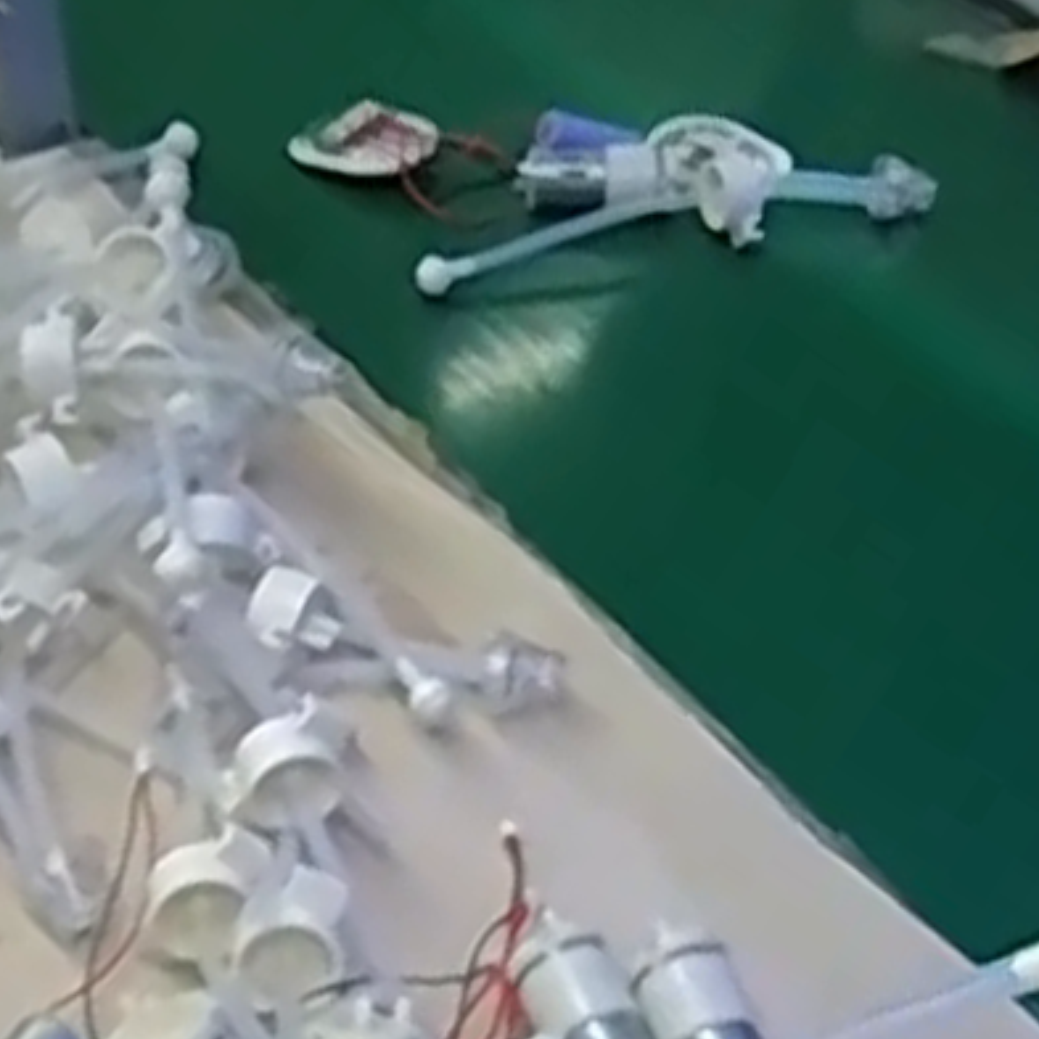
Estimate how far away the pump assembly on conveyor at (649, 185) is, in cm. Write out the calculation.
Edge pixels: (298, 164), (938, 185)
True span ≈ 25.8 cm
Span in pixels = √((938 - 298)² + (185 - 164)²) = 640 px
Focal length ≈ 1940 px
Depth = focal length · true span / span in pixels = 1940 · 25.8 / 640 = 78.2 cm
